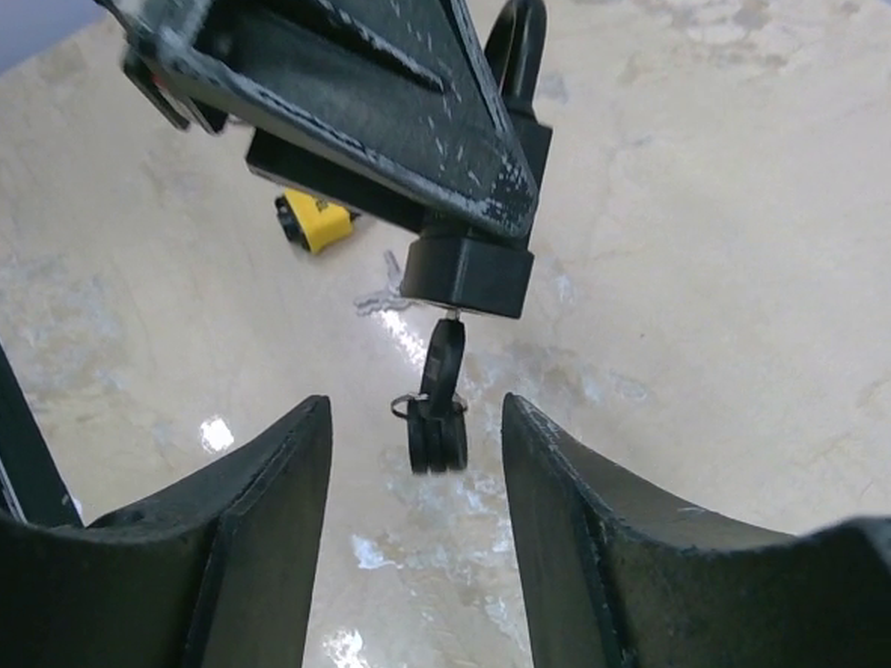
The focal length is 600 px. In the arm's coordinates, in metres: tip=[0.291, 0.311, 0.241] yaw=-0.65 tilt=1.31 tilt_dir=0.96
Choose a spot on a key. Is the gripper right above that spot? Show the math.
Key: pixel (440, 403)
Spot straight below the gripper: (422, 426)
Offset right in the image ≈ 0.005 m
Offset up in the image ≈ 0.005 m
Image right, in the arm's axes = (cos(yaw), sin(yaw)) = (cos(-0.65), sin(-0.65)) = (0.796, -0.605)
Image up, in the arm's axes = (-sin(yaw), cos(yaw)) = (0.605, 0.796)
Move = offset right × image right + offset up × image up = 0.005 × (0.796, -0.605) + 0.005 × (0.605, 0.796) = (0.007, 0.001) m
Goal = tip + move = (0.291, 0.311) + (0.007, 0.001) = (0.298, 0.312) m
Distance to move = √(0.007² + 0.001²) = 0.007 m
Lined up (within 0.02 m)? 0.007 < 0.02, so yes
